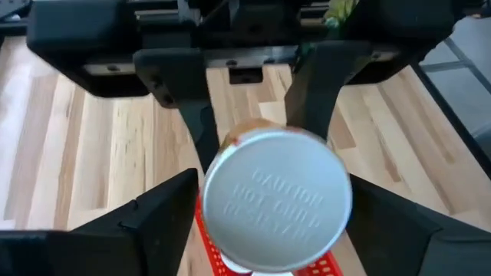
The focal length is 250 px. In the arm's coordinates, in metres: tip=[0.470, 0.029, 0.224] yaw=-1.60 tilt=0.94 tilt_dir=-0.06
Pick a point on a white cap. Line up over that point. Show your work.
White cap: pixel (277, 195)
Spot straight below the gripper: (269, 183)
Offset right in the picture ~ -0.002 m
Offset up in the picture ~ -0.018 m
Picture right, in the arm's axes = (cos(yaw), sin(yaw)) = (cos(-1.60), sin(-1.60)) = (-0.029, -1.000)
Picture up, in the arm's axes = (-sin(yaw), cos(yaw)) = (1.000, -0.029)
Move = offset right * picture right + offset up * picture up = -0.002 * (-0.029, -1.000) + (-0.018) * (1.000, -0.029) = (-0.018, 0.003) m
New position = tip + move = (0.470, 0.029) + (-0.018, 0.003) = (0.452, 0.032) m
Length of the move = sqrt((-0.018)**2 + 0.003**2) = 0.018 m
Lined up to begin with (within 0.02 m)? 0.018 < 0.02, so yes
